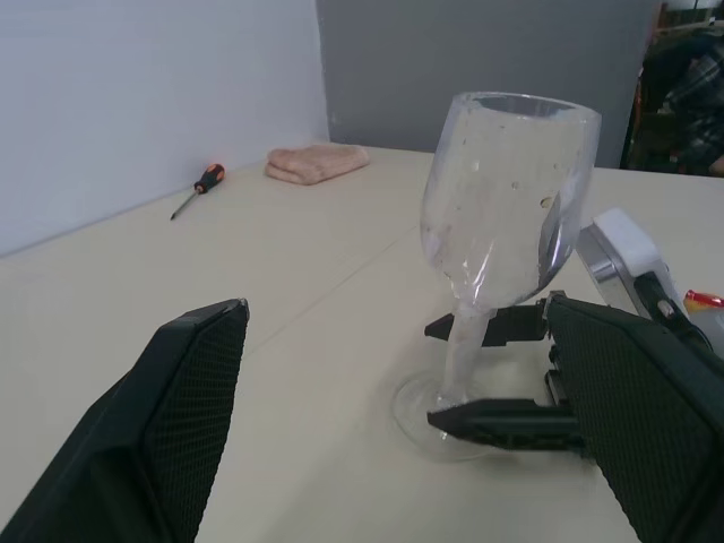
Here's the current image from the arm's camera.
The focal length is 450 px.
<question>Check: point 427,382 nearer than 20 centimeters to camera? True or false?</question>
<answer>False.</answer>
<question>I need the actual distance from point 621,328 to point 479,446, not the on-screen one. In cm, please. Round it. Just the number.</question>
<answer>20</answer>
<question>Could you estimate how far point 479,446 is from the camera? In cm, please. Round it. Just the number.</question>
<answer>25</answer>
